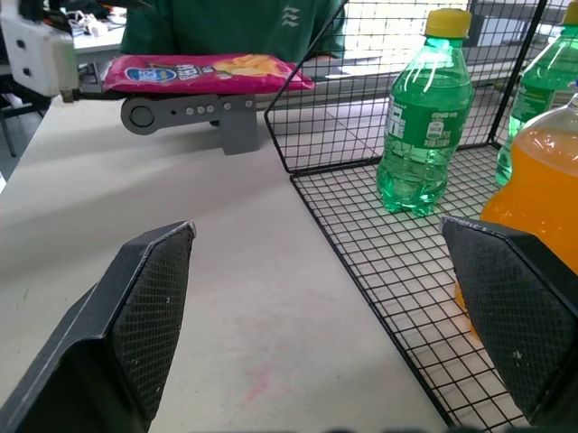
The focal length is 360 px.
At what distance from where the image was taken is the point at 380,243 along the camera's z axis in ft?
0.968

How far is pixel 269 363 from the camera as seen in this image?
20.9 centimetres

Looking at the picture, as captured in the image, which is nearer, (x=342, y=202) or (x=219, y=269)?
(x=219, y=269)

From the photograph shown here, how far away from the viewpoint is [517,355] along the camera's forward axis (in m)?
0.071

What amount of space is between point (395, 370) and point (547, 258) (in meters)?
0.157

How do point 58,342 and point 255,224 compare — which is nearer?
point 58,342

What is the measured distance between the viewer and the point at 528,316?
6.8cm

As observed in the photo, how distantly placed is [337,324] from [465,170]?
263 millimetres

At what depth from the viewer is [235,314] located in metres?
0.236

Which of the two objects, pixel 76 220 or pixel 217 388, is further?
pixel 76 220

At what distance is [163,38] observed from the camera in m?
0.695

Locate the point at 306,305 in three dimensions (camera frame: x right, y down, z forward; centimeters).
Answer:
(1.5, 6.1, 24.3)

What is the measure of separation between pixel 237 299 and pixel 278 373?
62 millimetres

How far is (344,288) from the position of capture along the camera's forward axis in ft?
0.837

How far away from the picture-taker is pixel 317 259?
27.9cm

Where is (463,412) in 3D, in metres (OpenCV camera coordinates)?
(0.094, 0.103, 0.184)

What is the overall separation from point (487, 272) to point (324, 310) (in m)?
0.167

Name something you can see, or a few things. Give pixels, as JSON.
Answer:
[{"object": "green shirt", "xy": [236, 22]}]
